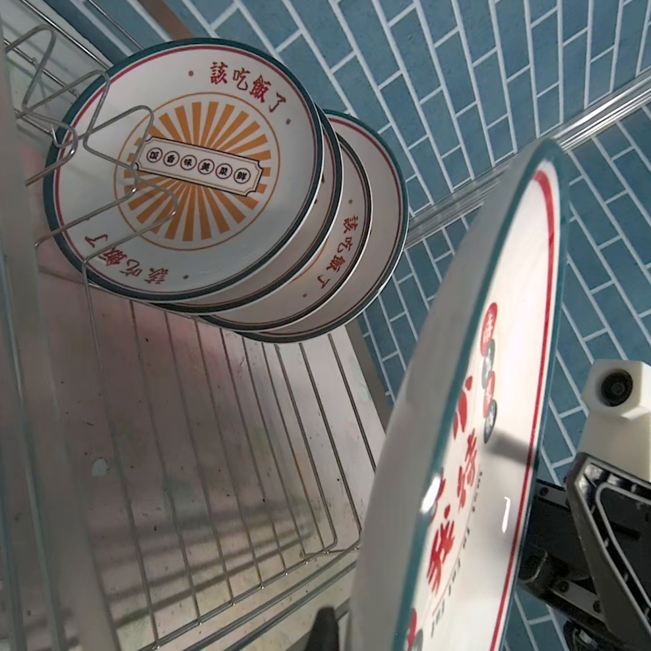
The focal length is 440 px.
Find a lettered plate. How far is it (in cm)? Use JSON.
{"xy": [205, 113], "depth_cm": 31.0}
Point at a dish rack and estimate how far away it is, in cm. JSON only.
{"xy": [165, 451], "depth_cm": 31.0}
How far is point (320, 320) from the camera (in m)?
0.35
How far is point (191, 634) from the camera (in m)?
0.27
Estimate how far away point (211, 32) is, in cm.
47.9
